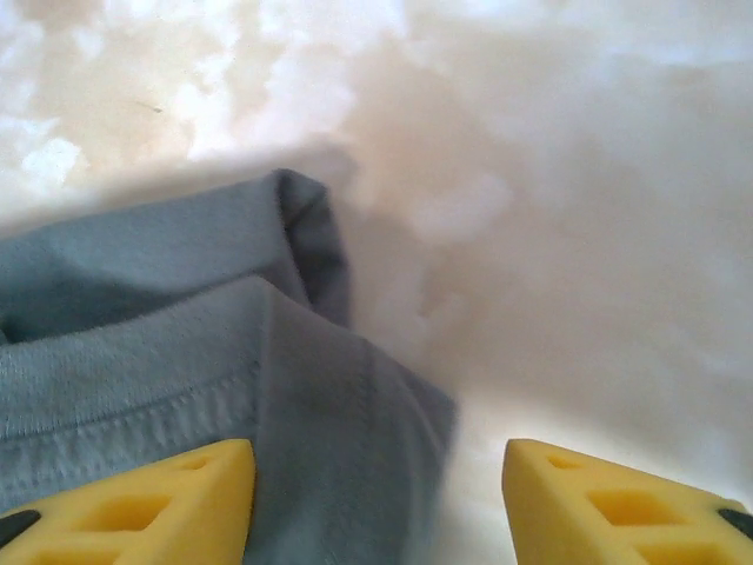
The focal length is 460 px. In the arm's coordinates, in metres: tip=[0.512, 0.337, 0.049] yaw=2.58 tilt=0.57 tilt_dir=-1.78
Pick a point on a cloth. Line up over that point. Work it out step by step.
Cloth: at (177, 326)
Where the gripper would land: (380, 461)
Error right in the image ≈ -0.044 m
Error up in the image ≈ 0.028 m
Image right, in the arm's axes = (cos(yaw), sin(yaw)) = (cos(2.58), sin(2.58)) = (-0.846, 0.533)
Image up, in the arm's axes = (-sin(yaw), cos(yaw)) = (-0.533, -0.846)
Move = error right × image right + error up × image up = -0.044 × (-0.846, 0.533) + 0.028 × (-0.533, -0.846) = (0.022, -0.047) m
New position = tip + move = (0.512, 0.337) + (0.022, -0.047) = (0.534, 0.290) m
Length of the move = √(0.022² + (-0.047)²) = 0.052 m
Lined up already (within 0.02 m)? 0.052 ≥ 0.02, so no
